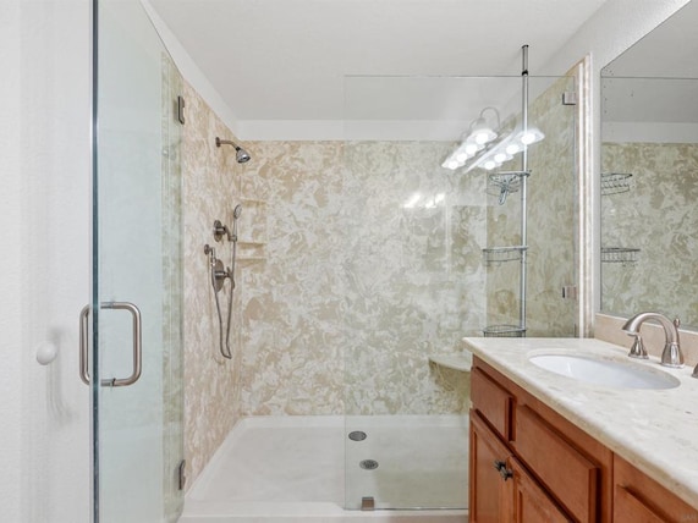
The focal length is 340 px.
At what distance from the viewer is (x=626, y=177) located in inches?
52.0

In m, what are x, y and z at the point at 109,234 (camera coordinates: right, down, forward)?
(-0.61, -0.07, 0.85)

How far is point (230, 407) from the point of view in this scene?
2420 millimetres

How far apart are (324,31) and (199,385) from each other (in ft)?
6.51

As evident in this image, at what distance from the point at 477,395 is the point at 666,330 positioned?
0.63m

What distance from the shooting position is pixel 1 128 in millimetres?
837

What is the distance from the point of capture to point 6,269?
851mm

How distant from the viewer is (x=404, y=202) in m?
1.86

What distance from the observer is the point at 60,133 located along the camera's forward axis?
102 centimetres

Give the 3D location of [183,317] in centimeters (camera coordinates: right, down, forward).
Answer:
(-82, 28, 167)

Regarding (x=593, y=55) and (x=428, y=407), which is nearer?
(x=593, y=55)

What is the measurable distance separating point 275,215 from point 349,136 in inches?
41.3

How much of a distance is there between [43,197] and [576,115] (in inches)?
83.2

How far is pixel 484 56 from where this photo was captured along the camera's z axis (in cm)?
186

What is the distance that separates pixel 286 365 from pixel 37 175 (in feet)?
6.79

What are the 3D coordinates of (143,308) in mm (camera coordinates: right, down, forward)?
(-663, 152, 1089)

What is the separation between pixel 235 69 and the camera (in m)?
2.01

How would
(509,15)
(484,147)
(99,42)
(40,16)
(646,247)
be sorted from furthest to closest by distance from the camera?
1. (484,147)
2. (509,15)
3. (646,247)
4. (40,16)
5. (99,42)

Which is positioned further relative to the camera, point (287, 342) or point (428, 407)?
point (287, 342)

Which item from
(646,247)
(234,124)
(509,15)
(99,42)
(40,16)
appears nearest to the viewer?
(99,42)

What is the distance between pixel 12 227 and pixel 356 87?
62.8 inches

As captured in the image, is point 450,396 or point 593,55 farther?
point 450,396

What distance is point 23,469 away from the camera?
0.89m
